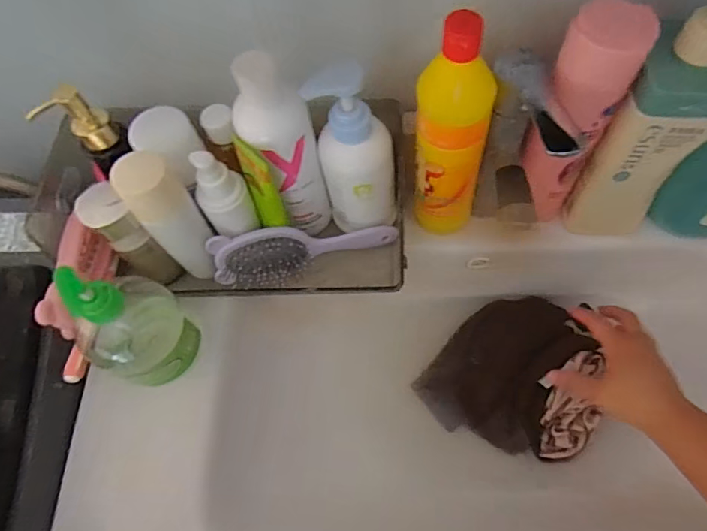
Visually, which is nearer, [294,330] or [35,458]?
[35,458]

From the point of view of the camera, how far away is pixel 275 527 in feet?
1.54

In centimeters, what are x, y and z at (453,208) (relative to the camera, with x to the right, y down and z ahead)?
(10.1, -5.7, 46.5)

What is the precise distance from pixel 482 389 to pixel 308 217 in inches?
10.89

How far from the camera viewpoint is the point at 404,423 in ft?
1.75

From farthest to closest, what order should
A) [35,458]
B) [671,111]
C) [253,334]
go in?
[253,334], [35,458], [671,111]

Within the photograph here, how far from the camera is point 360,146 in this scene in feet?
1.32

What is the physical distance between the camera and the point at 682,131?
347mm

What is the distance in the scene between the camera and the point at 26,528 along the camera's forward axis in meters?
0.40

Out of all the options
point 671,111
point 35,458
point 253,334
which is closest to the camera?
point 671,111

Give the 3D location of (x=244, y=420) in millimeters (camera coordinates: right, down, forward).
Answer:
(-112, 161, 492)

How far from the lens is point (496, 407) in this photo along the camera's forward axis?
0.52 metres

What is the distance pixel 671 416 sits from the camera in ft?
1.18

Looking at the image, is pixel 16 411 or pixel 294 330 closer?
pixel 16 411

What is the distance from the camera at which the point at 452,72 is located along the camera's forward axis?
33.6 centimetres

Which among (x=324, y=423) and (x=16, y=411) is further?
(x=324, y=423)

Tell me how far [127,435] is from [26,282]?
0.557ft

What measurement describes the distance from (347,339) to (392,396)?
85 mm

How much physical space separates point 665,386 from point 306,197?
0.36 m

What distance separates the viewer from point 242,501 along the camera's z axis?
47.2 cm

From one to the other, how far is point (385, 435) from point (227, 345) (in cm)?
20.1

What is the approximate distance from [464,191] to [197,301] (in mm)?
288

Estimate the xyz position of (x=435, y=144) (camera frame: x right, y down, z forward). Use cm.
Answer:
(6.9, -10.1, 39.0)
